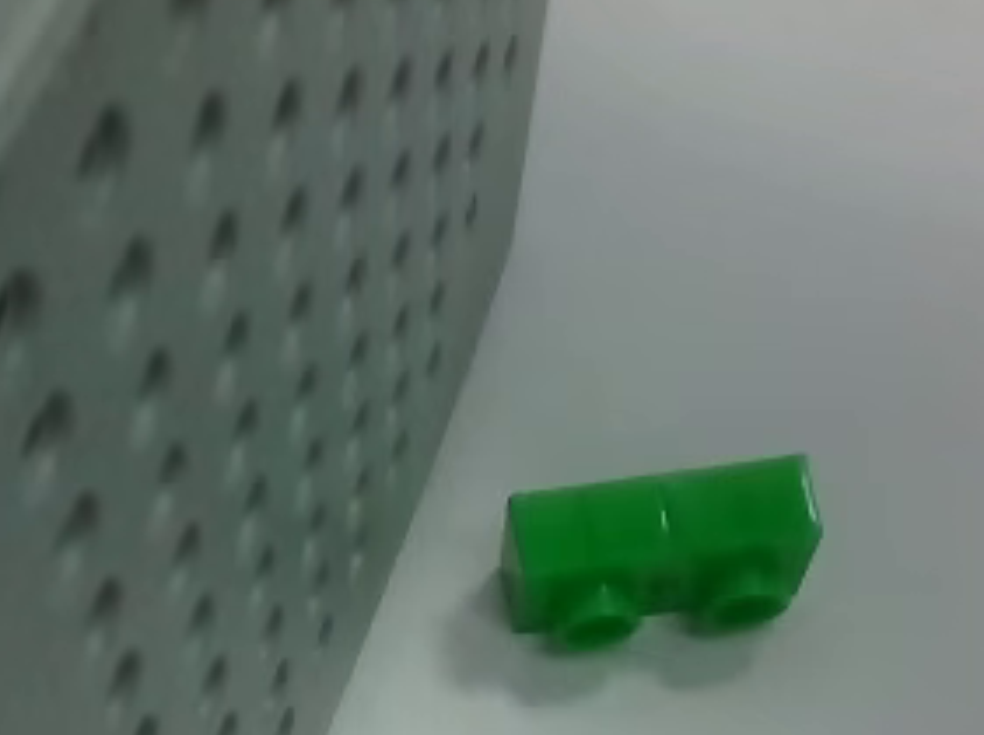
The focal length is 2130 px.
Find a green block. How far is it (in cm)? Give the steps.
Location: (716, 544)
Opposite edges: (502, 580), (821, 536)
Span in the image = √((821 - 502)² + (580 - 536)²) = 322 px
True span ≈ 3.3 cm
Depth = focal length × true span / span in the image = 2130 × 3.3 / 322 = 21.8 cm
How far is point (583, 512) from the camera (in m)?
0.223
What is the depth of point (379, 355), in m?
0.177
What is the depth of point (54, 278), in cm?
10.2
